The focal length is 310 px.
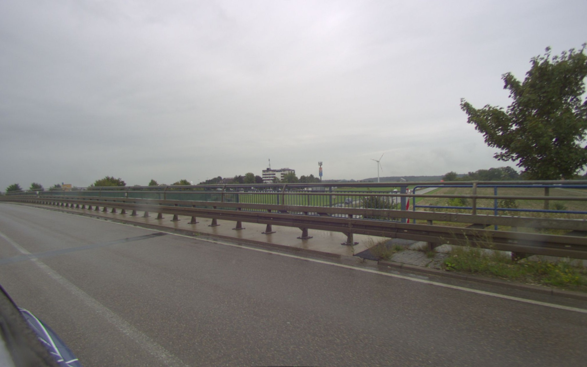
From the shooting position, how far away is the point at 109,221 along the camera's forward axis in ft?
45.5

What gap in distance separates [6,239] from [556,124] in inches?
687

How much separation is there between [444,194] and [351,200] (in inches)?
172

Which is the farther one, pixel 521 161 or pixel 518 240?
pixel 521 161

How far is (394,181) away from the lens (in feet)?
21.3

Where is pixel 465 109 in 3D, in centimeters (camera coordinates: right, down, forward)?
(738, -295, 1274)

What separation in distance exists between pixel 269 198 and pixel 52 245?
702cm

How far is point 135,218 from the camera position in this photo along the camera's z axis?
14089 mm

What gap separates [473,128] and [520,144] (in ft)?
6.27

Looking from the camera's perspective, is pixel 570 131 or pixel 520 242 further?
pixel 570 131

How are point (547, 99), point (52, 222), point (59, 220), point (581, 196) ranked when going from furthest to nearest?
point (59, 220) → point (52, 222) → point (547, 99) → point (581, 196)

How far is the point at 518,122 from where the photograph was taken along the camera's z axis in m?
11.2

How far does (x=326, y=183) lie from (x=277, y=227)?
8.60 ft

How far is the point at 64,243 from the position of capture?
26.9 ft

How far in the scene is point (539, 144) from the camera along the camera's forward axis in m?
10.2

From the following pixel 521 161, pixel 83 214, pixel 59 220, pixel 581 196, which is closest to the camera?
pixel 581 196

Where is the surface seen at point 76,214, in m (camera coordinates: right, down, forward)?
(-12.39, 1.80, 17.78)

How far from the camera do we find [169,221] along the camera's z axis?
12373mm

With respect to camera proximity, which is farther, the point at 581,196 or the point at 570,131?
the point at 570,131

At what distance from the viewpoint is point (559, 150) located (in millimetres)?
10158

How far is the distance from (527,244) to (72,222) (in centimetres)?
1588

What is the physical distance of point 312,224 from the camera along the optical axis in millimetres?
7279

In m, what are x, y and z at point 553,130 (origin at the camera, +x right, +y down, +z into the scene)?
(8.63, -1.65, 9.96)
